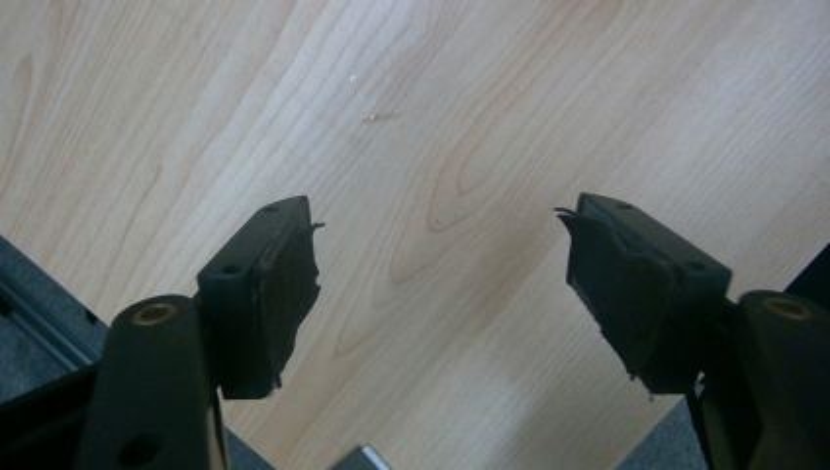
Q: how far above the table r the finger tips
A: 8.7 cm
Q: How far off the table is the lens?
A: 19.4 cm
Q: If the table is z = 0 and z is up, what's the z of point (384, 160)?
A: 0.0 cm
